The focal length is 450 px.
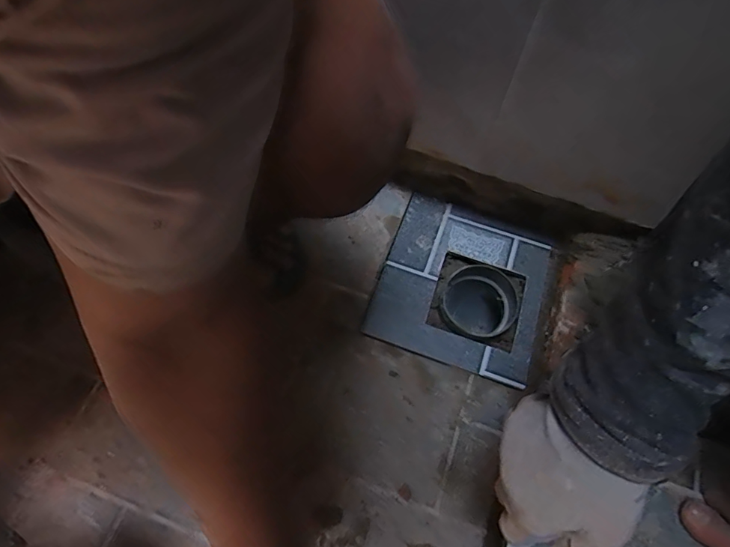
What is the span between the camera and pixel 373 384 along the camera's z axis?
1.723 ft

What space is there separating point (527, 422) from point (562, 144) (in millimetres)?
303

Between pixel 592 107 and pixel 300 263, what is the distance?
0.36 m

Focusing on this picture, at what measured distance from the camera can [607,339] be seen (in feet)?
0.86

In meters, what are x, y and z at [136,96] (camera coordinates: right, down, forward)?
(-0.070, -0.054, 0.138)

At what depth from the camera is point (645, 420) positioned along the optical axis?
236mm

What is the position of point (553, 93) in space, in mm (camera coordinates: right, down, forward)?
(176, -168, 422)

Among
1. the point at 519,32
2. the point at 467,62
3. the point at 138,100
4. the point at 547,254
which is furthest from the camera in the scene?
the point at 547,254

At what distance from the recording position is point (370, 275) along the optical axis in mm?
581

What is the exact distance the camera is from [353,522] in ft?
1.52

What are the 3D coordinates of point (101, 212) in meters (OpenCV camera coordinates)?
(-0.098, -0.023, 0.168)

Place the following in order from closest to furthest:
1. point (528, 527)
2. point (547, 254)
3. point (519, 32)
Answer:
point (528, 527) → point (519, 32) → point (547, 254)

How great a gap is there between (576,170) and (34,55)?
0.48 m

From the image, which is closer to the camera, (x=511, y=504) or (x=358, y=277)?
(x=511, y=504)

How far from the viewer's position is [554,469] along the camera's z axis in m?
0.27

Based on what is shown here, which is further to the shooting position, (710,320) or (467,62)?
(467,62)

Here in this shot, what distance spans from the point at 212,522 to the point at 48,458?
0.27 metres

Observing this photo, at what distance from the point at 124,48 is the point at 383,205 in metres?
0.52

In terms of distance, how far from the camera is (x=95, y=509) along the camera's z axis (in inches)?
18.05

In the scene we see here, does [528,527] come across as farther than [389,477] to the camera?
No

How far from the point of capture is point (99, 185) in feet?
0.52

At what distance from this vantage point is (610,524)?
0.847 feet

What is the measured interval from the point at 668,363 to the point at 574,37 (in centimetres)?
26.6
